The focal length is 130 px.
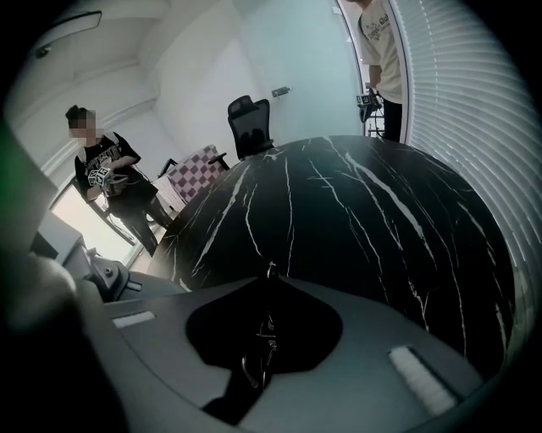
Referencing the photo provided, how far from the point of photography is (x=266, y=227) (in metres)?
0.214

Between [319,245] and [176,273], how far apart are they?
0.260 metres

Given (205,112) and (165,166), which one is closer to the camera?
(165,166)

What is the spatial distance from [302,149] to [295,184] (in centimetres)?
21.6

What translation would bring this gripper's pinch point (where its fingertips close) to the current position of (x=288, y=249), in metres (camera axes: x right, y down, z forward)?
(0.032, -0.004, 0.064)

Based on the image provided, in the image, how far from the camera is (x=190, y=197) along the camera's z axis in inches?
45.89

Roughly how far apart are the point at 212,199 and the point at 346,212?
1.133 feet

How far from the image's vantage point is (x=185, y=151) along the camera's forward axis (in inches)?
88.75

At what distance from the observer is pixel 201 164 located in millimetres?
1227

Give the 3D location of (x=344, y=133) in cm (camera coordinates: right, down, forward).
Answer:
(87.6, -95.7, 123.1)

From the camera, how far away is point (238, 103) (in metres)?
1.075

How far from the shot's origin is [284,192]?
262 millimetres

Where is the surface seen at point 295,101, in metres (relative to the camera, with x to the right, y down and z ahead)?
(0.288, -1.283, 1.163)

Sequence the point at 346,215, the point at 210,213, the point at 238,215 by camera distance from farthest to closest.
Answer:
the point at 210,213 > the point at 238,215 > the point at 346,215

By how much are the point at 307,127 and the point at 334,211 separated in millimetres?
1588

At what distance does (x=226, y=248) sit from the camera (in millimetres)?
209

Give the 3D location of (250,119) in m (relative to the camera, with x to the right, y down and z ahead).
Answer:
(-0.211, -1.020, 1.182)

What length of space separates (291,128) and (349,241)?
1.681 m

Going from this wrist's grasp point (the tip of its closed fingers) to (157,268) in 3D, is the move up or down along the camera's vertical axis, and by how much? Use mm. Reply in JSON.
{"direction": "down", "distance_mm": 74}

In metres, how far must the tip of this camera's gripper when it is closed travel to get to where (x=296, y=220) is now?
0.116

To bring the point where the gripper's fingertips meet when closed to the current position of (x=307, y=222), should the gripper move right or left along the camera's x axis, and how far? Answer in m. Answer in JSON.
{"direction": "right", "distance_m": 0.065}

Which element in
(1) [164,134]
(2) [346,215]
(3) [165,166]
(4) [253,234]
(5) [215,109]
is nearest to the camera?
(2) [346,215]

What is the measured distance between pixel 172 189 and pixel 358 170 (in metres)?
1.429

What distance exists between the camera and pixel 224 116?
152.5 centimetres

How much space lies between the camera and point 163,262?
0.235 meters

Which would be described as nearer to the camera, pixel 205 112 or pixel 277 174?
pixel 277 174
